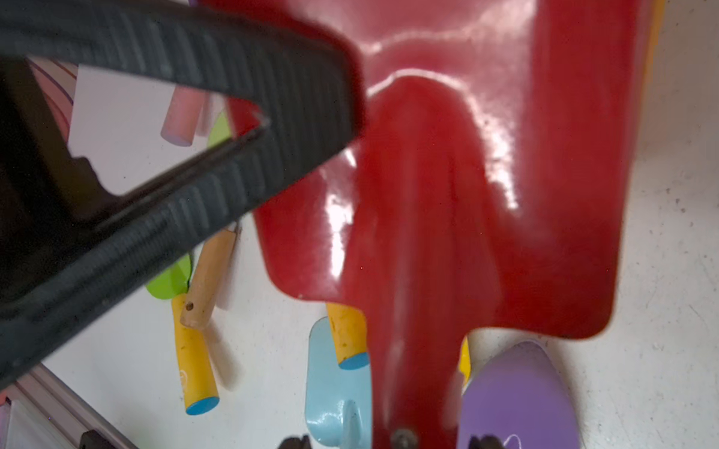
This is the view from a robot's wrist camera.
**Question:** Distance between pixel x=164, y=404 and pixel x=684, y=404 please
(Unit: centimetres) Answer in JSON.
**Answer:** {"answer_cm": 42.5}

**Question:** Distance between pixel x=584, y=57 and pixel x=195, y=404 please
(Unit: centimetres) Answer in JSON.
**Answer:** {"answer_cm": 35.4}

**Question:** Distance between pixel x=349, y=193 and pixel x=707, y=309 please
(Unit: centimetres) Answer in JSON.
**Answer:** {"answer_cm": 20.2}

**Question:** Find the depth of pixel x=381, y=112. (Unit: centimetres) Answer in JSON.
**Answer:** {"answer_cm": 7.8}

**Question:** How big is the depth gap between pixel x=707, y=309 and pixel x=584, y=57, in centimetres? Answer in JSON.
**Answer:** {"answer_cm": 11.8}

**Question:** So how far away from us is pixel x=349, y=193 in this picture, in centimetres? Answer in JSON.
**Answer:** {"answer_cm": 8.8}

